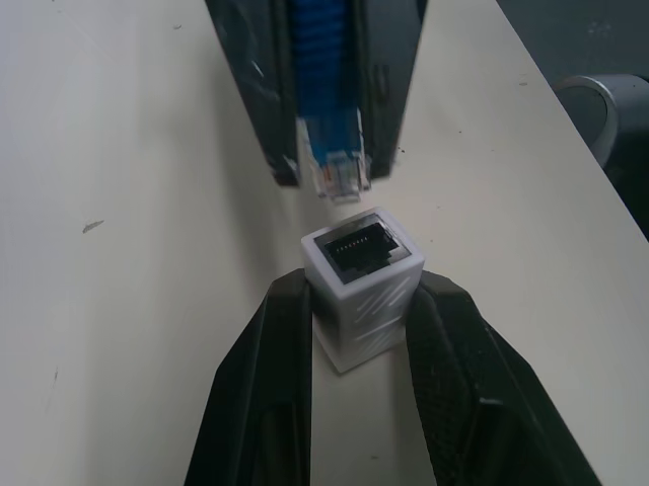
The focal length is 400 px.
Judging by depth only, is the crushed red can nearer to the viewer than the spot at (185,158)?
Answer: This image doesn't seem to have a crushed red can in it.
Point to the white coupler, then give the depth in meters.
Answer: (360,278), 0.077 m
From this vantage point, how far off is the spot at (276,246)?
Answer: 0.115 m
